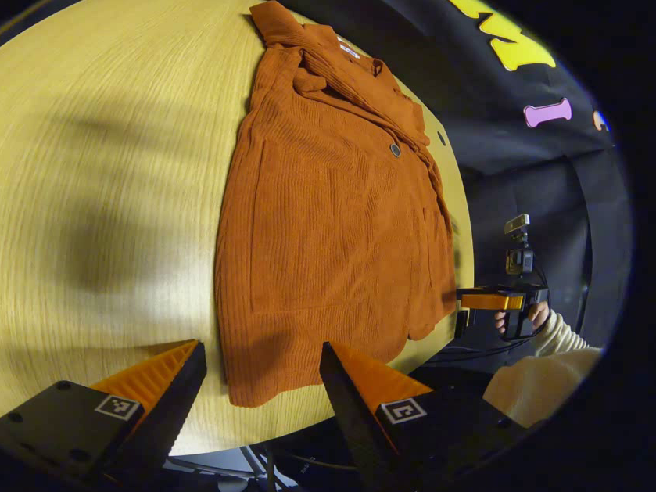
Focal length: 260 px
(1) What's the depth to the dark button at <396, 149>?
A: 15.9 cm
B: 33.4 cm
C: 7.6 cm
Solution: B
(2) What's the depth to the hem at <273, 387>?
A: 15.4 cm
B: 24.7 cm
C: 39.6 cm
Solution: A
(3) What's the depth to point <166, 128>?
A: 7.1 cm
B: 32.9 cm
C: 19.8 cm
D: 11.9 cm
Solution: D
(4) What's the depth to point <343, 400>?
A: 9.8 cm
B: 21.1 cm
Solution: A
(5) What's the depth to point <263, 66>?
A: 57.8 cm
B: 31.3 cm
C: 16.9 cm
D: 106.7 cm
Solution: C
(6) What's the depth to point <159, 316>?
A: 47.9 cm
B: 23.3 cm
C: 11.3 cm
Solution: C
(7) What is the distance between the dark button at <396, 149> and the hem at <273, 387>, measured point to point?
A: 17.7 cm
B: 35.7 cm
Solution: B
